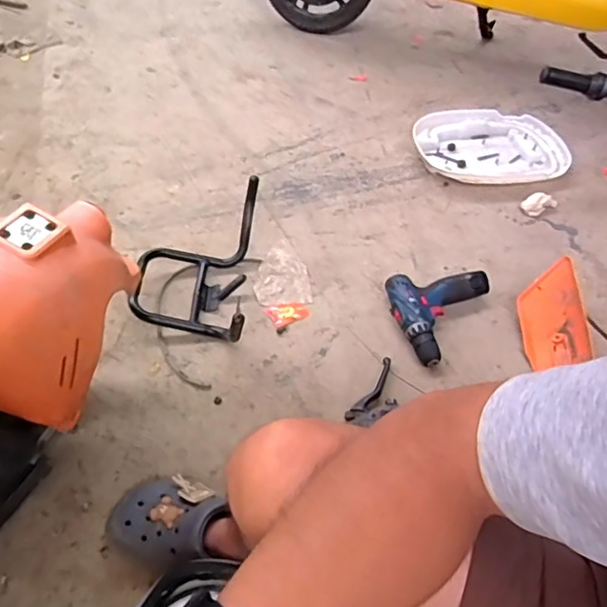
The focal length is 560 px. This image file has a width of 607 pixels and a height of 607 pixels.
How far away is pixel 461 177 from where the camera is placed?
119.5 centimetres

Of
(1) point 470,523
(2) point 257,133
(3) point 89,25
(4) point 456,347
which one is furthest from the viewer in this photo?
(3) point 89,25

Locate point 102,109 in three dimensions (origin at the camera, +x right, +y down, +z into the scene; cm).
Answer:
(-49.3, -47.7, 136.3)

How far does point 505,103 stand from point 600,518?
1442 mm

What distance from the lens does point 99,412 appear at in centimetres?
83.6

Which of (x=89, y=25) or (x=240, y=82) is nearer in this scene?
(x=240, y=82)

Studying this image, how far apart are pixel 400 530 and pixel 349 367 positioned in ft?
2.12

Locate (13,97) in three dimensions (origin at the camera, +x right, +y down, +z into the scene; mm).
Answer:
(-718, -511, 1378)

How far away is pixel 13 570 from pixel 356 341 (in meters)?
0.58

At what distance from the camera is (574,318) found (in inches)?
36.85

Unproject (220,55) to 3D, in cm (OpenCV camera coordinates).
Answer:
(-22.9, -68.6, 154.2)

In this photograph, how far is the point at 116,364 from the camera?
89.5 centimetres

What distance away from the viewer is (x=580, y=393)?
25.1cm

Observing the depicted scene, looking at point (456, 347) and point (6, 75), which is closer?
point (456, 347)

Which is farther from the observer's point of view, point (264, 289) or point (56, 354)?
point (264, 289)

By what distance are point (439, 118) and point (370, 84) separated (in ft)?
0.90

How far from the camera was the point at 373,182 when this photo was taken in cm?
121.9

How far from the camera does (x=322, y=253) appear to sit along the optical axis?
1.08 metres

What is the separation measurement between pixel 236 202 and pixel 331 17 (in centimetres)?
82.0

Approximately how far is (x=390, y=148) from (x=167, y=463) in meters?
0.87

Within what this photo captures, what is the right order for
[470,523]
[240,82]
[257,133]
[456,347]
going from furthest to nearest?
[240,82] > [257,133] > [456,347] > [470,523]

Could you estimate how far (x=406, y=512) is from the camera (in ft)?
0.87

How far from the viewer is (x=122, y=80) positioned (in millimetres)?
1449
